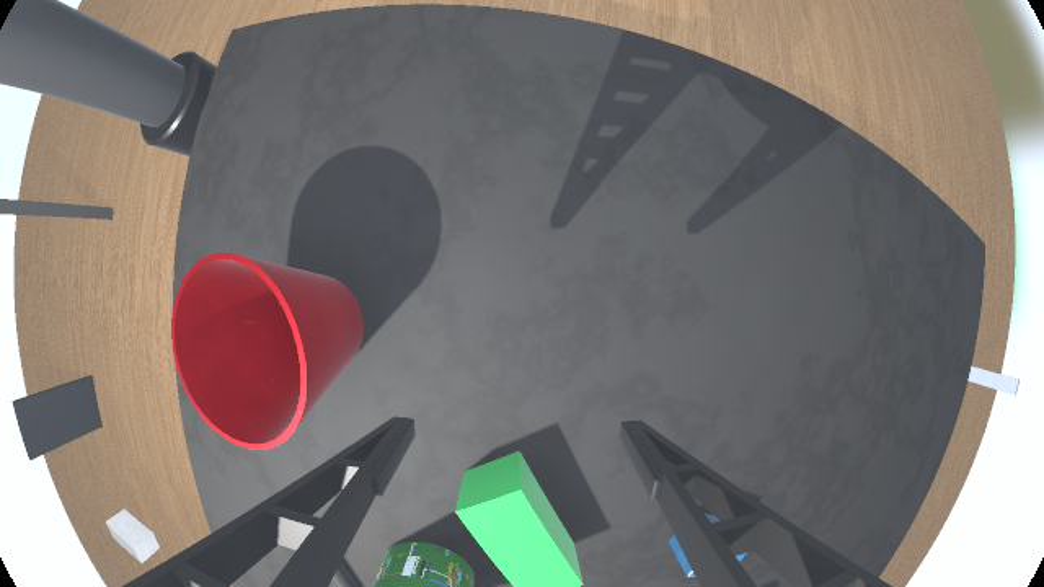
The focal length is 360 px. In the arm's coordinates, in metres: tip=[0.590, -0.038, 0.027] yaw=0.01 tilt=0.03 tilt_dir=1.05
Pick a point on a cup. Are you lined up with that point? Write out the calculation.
Cup: pixel (258, 346)
Spot straight below the gripper: (515, 347)
Offset right in the picture ≈ -0.157 m
Offset up in the picture ≈ 0.001 m
Picture right, in the arm's axes = (cos(yaw), sin(yaw)) = (cos(0.01), sin(0.01)) = (1.000, 0.010)
Picture up, in the arm's axes = (-sin(yaw), cos(yaw)) = (-0.010, 1.000)
Move = offset right · picture right + offset up · picture up = -0.157 · (1.000, 0.010) + 0.001 · (-0.010, 1.000) = (-0.157, -0.001) m
New position = tip + move = (0.590, -0.038) + (-0.157, -0.001) = (0.433, -0.039) m
Length of the move = √((-0.157)² + (-0.001)²) = 0.157 m
Lined up (within 0.02 m)? 0.157 ≥ 0.02, so no
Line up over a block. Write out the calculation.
Block: pixel (517, 524)
Spot straight below the gripper: (515, 347)
Offset right in the picture ≈ 0.003 m
Offset up in the picture ≈ -0.095 m
Picture right, in the arm's axes = (cos(yaw), sin(yaw)) = (cos(0.01), sin(0.01)) = (1.000, 0.010)
Picture up, in the arm's axes = (-sin(yaw), cos(yaw)) = (-0.010, 1.000)
Move = offset right · picture right + offset up · picture up = 0.003 · (1.000, 0.010) + (-0.095) · (-0.010, 1.000) = (0.004, -0.095) m
New position = tip + move = (0.590, -0.038) + (0.004, -0.095) = (0.594, -0.133) m
Length of the move = √(0.004² + (-0.095)²) = 0.095 m
Already lined up (within 0.02 m)? 0.095 ≥ 0.02, so no
